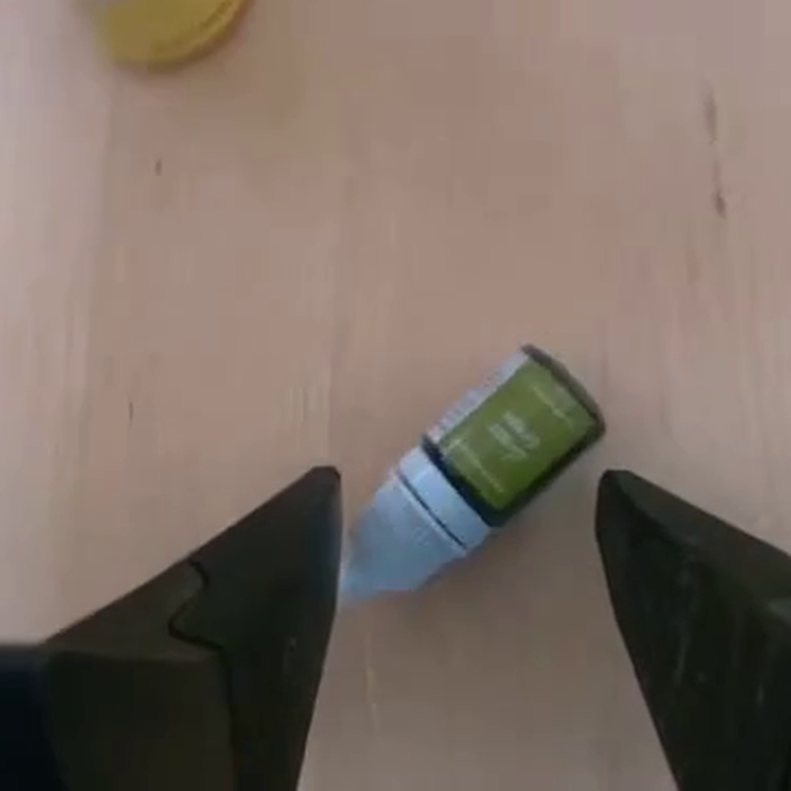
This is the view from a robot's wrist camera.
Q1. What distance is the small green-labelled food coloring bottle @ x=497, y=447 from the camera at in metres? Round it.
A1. 0.10m

